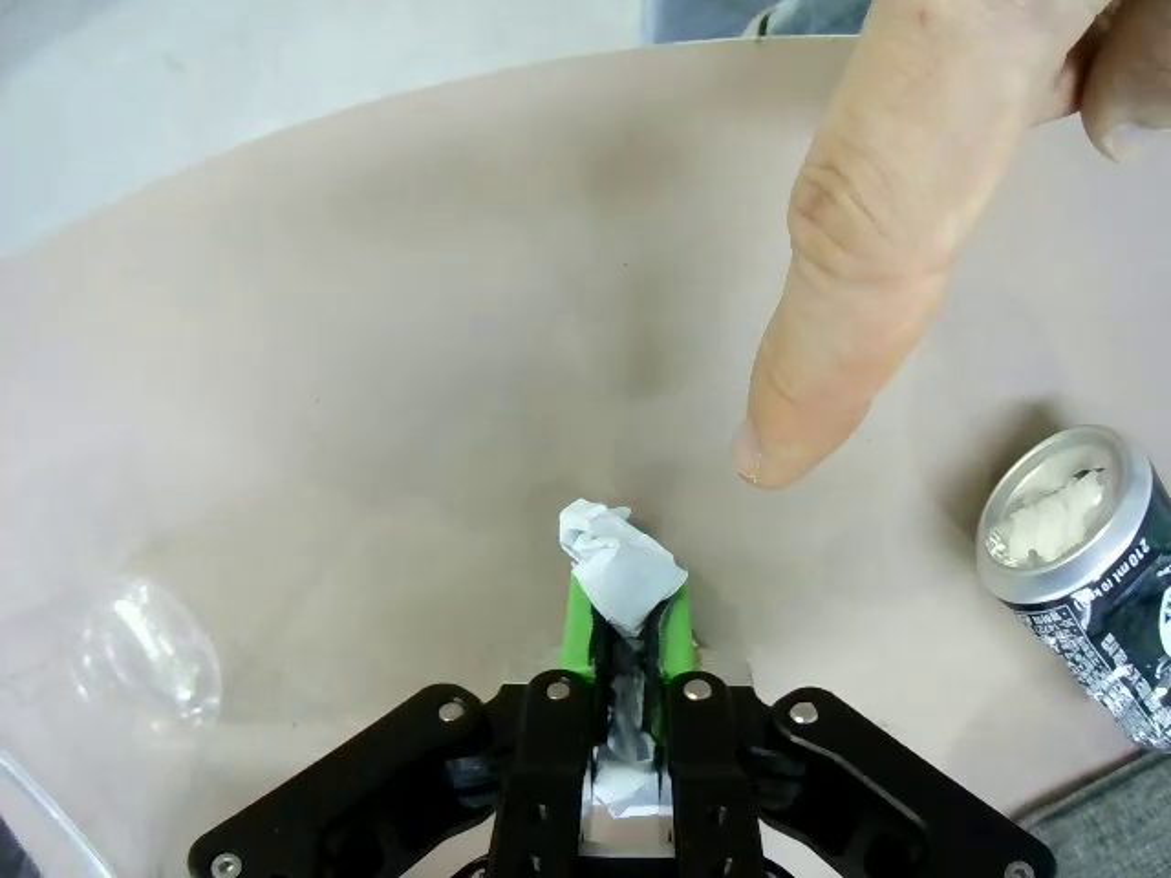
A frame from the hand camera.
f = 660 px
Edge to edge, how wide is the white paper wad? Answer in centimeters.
1.8
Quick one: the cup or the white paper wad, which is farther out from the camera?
cup
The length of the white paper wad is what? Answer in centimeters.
3.0
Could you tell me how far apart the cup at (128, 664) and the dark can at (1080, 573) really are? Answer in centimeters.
26.7
